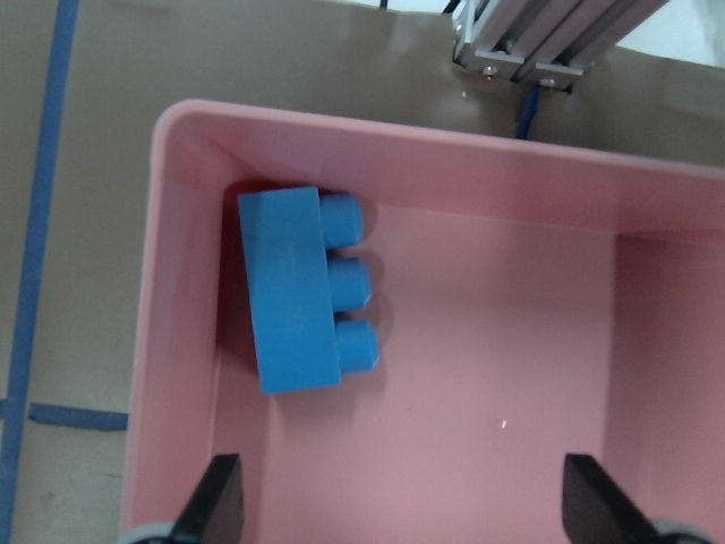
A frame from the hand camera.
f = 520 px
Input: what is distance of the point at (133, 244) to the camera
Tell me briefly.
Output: Depth: 28.5 centimeters.
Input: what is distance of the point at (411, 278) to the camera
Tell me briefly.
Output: Depth: 29.5 centimeters.
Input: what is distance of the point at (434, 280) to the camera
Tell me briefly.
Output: Depth: 29.6 centimeters.
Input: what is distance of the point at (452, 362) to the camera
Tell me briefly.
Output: Depth: 29.7 centimeters.
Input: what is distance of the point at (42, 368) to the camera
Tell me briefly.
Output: Depth: 28.0 centimeters.
